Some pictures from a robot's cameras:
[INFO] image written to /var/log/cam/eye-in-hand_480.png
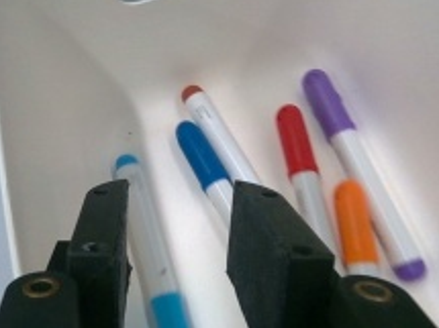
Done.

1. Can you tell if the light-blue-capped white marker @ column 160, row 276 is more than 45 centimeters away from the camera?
nope
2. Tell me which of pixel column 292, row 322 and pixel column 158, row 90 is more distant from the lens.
pixel column 158, row 90
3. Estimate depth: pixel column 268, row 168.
27.5 centimeters
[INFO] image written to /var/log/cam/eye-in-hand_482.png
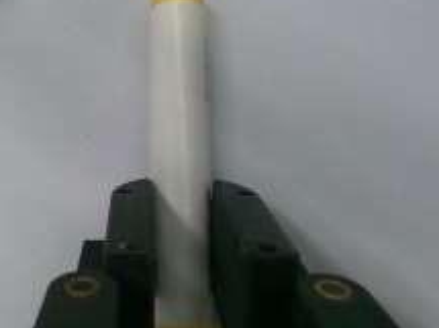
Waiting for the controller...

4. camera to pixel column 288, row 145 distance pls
12.3 centimeters
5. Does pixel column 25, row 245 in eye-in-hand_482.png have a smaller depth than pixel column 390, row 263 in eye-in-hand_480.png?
yep
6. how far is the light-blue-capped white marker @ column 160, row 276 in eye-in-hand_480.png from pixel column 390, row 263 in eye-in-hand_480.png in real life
12.1 centimeters
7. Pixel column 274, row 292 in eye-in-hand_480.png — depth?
7.9 centimeters
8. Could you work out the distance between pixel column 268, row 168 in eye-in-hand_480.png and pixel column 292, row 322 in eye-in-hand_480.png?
19.9 centimeters
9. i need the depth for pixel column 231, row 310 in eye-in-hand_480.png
24.3 centimeters
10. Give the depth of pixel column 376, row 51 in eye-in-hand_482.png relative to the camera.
13.3 centimeters
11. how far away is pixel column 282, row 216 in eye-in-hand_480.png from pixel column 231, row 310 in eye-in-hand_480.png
16.9 centimeters
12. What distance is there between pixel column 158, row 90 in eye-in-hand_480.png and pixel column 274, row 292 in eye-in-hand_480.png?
22.1 centimeters
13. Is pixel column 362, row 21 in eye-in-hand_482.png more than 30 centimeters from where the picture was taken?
nope
